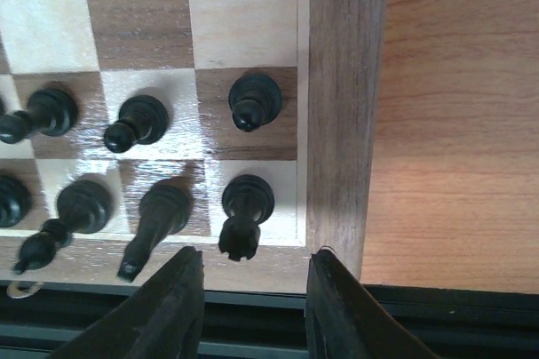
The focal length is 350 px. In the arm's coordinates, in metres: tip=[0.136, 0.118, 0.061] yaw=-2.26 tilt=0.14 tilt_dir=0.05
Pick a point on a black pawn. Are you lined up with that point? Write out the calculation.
Black pawn: at (141, 123)
Spot straight below the gripper: (266, 223)
Error right in the image ≈ -0.036 m
Error up in the image ≈ 0.035 m
Image right, in the arm's axes = (cos(yaw), sin(yaw)) = (cos(-2.26), sin(-2.26)) = (-0.636, -0.772)
Image up, in the arm's axes = (-sin(yaw), cos(yaw)) = (0.772, -0.636)
Move = error right · image right + error up · image up = -0.036 · (-0.636, -0.772) + 0.035 · (0.772, -0.636) = (0.050, 0.006) m
Target = tip + move = (0.136, 0.118) + (0.050, 0.006) = (0.186, 0.124) m
Distance to move = √(0.050² + 0.006²) = 0.050 m
Lined up (within 0.02 m)? 0.050 ≥ 0.02, so no
